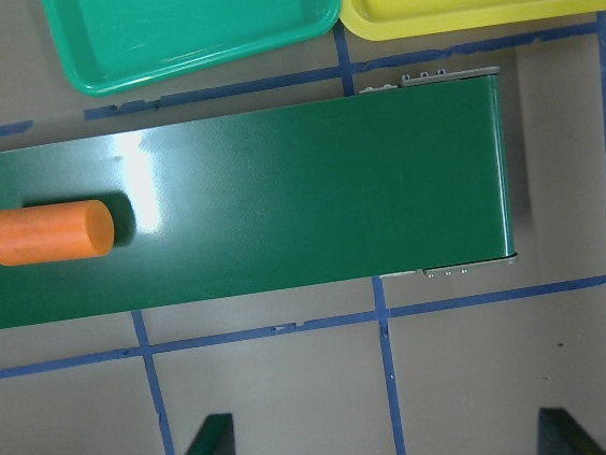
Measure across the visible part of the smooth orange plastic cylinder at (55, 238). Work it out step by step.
Physical size ≈ 4.5 cm
Endpoints: (52, 204), (58, 261)
Apparent size = √((58 - 52)² + (261 - 204)²) = 57 px
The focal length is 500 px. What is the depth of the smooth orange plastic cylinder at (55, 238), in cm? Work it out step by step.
Distance from the camera = focal length · physical size / apparent size = 500 · 4.5 / 57 = 39.5 cm
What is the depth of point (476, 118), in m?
0.40
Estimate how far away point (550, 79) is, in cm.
45.8
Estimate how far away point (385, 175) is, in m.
0.41
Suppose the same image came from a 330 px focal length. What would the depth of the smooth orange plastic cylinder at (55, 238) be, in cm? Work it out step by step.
Distance from the camera = focal length · physical size / apparent size = 330 · 4.5 / 57 = 26.1 cm
